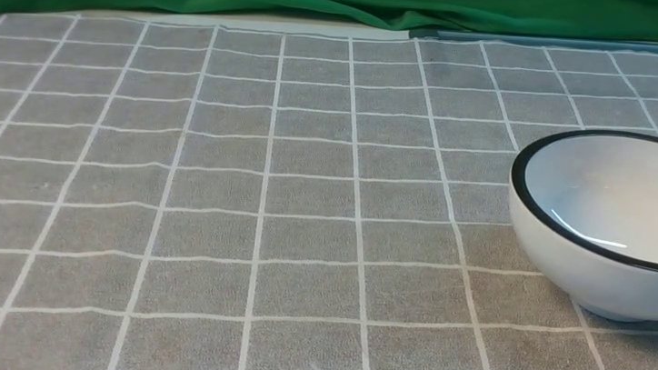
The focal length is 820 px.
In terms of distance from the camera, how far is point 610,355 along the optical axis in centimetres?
32.7

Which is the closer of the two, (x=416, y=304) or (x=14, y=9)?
(x=416, y=304)

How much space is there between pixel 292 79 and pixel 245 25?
0.090 m

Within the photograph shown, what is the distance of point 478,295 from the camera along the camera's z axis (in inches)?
14.01

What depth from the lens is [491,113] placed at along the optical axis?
505mm

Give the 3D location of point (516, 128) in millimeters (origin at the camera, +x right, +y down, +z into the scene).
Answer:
(113, -34, 492)

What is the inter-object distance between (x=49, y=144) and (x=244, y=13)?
0.215m

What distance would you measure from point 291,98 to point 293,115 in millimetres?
21

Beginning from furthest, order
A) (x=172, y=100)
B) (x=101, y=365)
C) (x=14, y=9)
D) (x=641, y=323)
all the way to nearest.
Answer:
(x=14, y=9)
(x=172, y=100)
(x=641, y=323)
(x=101, y=365)

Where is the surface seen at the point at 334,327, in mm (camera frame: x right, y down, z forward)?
(2, 58, 333)

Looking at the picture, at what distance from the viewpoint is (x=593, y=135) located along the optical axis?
0.376 meters

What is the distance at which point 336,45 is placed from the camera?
57.5cm

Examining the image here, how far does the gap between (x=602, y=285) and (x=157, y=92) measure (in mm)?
298

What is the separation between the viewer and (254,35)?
22.87 inches

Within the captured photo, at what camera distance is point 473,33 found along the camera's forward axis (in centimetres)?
60.8

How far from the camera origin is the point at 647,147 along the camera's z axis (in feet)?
1.226

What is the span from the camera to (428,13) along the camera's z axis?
0.611 m

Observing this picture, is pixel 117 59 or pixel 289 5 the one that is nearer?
pixel 117 59

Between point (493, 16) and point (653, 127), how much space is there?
0.160m

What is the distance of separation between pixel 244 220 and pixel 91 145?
0.350ft

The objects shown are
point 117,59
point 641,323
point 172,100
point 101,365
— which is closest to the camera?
point 101,365

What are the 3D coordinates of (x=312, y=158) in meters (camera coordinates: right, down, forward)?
(-0.009, -0.014, 0.446)

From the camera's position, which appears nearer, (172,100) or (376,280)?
(376,280)
